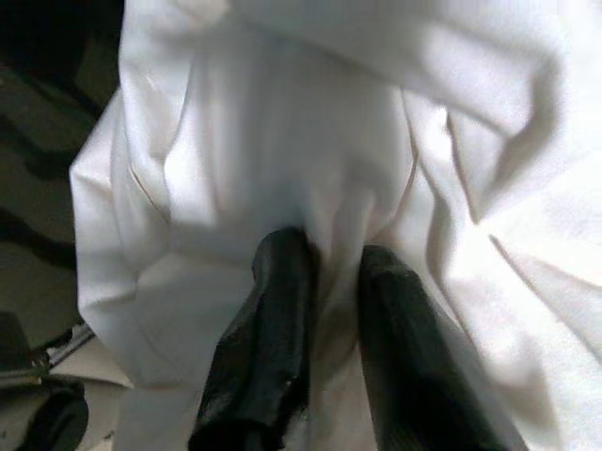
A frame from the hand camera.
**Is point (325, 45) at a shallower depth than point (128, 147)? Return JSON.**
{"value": true}

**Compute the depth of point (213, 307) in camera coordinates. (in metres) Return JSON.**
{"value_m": 0.108}

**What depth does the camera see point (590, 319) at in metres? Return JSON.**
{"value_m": 0.086}

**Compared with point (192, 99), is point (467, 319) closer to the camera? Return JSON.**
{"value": true}

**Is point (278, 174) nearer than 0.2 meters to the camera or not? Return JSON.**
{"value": true}

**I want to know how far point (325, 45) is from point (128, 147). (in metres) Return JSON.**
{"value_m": 0.072}

